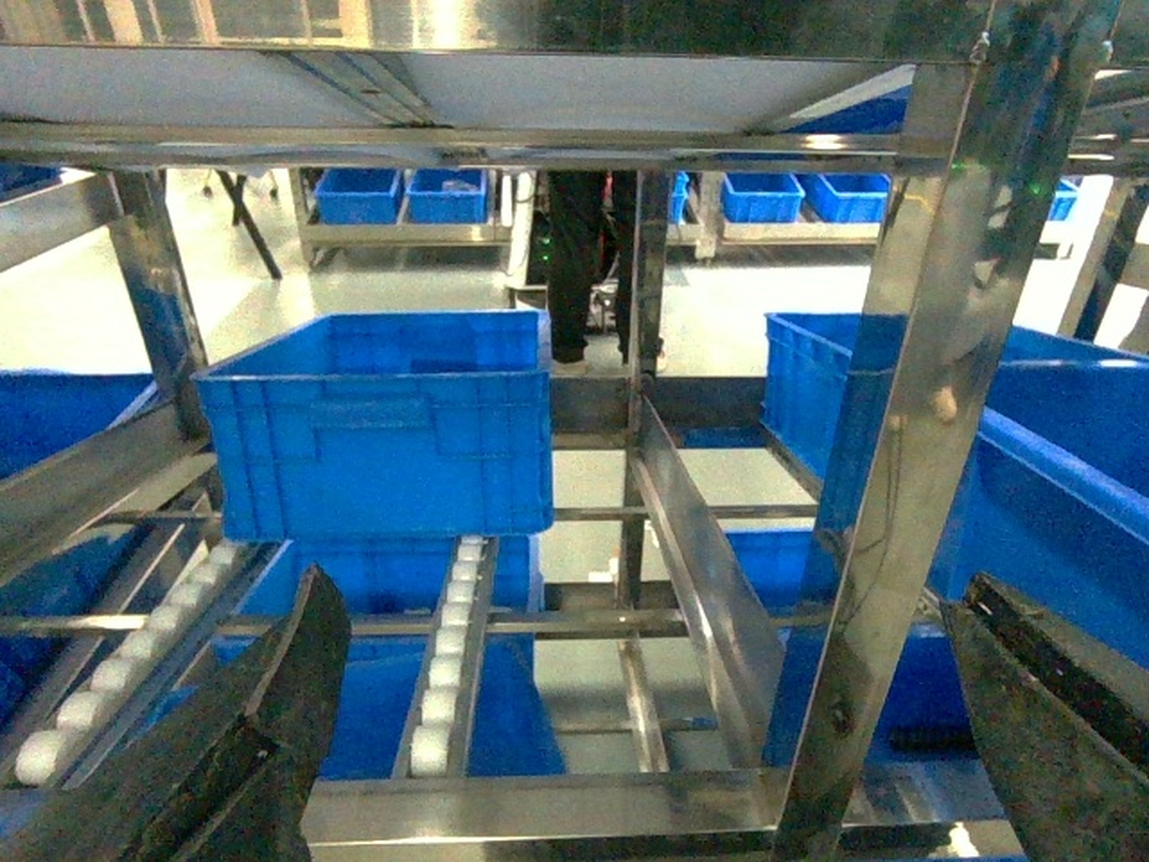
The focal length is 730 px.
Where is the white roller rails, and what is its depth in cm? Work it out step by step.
Pixel: (447, 645)
Edges: (427, 652), (481, 666)
Apparent span = √((481 - 427)² + (666 - 652)²) = 56 px
Real span ≈ 4.2 cm
Depth = focal length · real span / apparent span = 730 · 4.2 / 56 = 54.8 cm
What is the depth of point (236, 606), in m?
0.664
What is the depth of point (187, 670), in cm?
57.0
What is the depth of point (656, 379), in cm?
109.4
